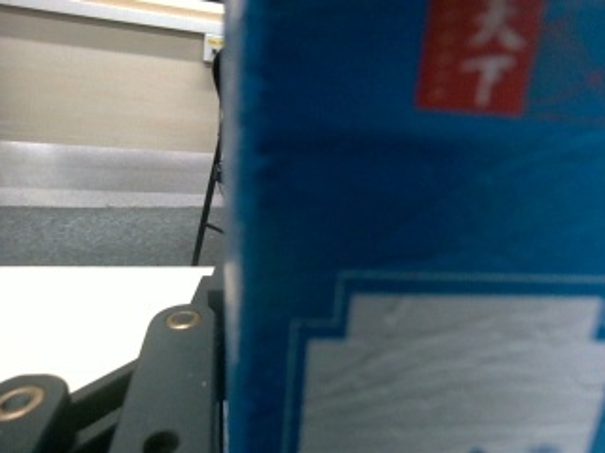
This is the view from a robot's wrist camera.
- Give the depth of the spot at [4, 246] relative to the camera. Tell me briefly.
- The distance between the lens and the spot at [4, 246] is 1.34 meters.
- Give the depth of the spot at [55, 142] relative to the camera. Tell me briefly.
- The distance between the lens and the spot at [55, 142] is 1.43 meters.
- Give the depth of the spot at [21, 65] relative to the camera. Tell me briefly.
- The distance between the lens and the spot at [21, 65] is 1.27 meters.
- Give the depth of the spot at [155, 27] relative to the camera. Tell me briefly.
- The distance between the lens and the spot at [155, 27] is 1.31 meters.
